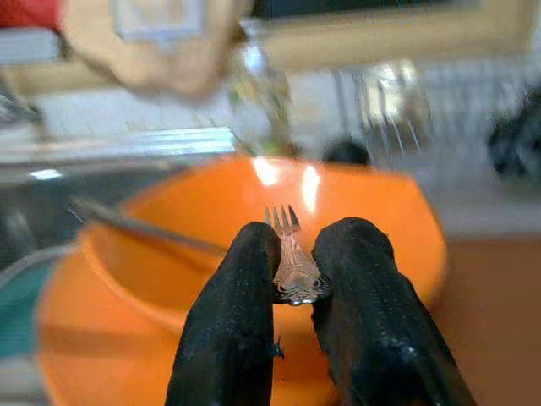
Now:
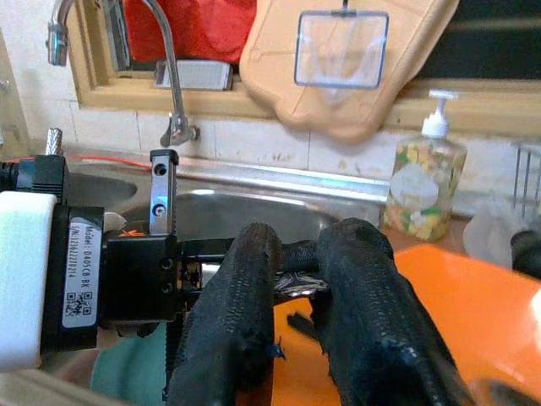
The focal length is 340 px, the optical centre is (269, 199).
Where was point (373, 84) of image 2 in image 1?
[199, 27]
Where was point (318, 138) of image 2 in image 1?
[165, 96]
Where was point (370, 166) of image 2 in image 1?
[221, 114]
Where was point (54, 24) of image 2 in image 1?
out of view
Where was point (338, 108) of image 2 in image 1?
[174, 60]
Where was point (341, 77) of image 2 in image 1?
[165, 25]
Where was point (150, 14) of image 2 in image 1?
out of view
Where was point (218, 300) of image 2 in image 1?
on the gripper
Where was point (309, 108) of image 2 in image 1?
[147, 64]
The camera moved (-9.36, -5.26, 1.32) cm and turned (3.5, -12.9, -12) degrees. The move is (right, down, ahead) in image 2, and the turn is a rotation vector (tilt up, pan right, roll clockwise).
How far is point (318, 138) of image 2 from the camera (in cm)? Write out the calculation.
Same point in image 1: (165, 96)
Lens distortion: small
With the camera's turn undone = (165, 96) rotated by (-3.5, 12.9, 12) degrees = (265, 111)
Disparity in x = 265 - 318 = -53 px
Pixels from centre = 265 - 269 = -4 px
Depth = (focal length · move right - pixels from centre · move ahead) / disparity = (340 · (-9.36) - (-4) · 1.32) / (-53) = (-3182.4 - (-5.28)) / (-53) = -3177.12 / (-53) = 59.9 cm
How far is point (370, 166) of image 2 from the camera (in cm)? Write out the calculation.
Same point in image 1: (221, 114)
Lens distortion: small
With the camera's turn undone = (221, 114) rotated by (-3.5, 12.9, 12) degrees = (314, 136)
Disparity in x = 314 - 370 = -56 px
Pixels from centre = 314 - 269 = 45 px
Depth = (focal length · move right - pixels from centre · move ahead) / disparity = (340 · (-9.36) - 45 · 1.32) / (-56) = (-3182.4 - 59.4) / (-56) = -3241.8 / (-56) = 57.9 cm
